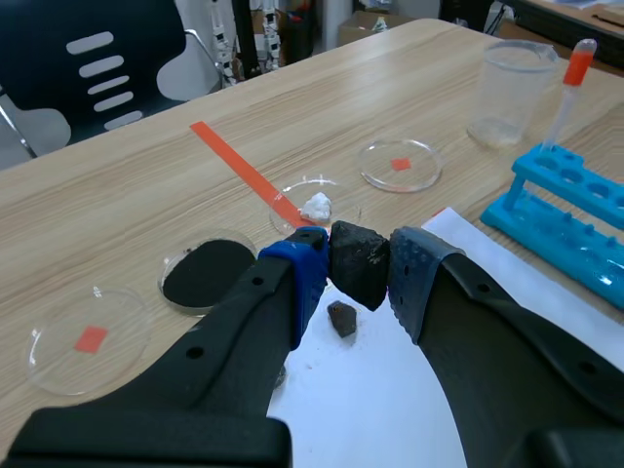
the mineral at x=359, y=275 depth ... 14.4 centimeters
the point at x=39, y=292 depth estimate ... 33.0 centimeters
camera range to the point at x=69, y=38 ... 86.2 centimeters
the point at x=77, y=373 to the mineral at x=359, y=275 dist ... 24.9 centimeters
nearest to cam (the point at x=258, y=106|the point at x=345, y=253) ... the point at x=345, y=253
